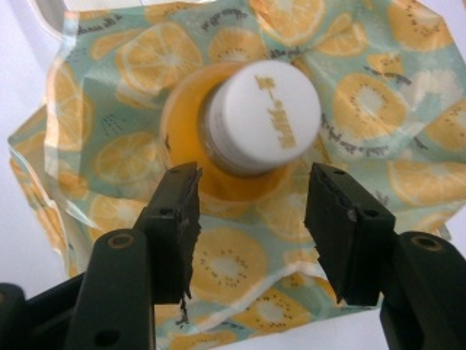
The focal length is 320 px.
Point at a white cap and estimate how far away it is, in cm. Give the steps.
Location: (262, 120)
Edge pixels: (238, 72), (283, 163)
Size in the image = √((283 − 238)² + (163 − 72)²) = 102 px
Real size ≈ 3.2 cm
Depth = focal length × real size ÷ size in the image = 320 × 3.2 ÷ 102 = 10.0 cm
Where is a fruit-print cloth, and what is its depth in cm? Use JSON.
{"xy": [372, 47], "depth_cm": 22.4}
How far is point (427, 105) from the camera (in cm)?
19.7
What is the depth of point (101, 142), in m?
0.20
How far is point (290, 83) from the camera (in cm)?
10.1
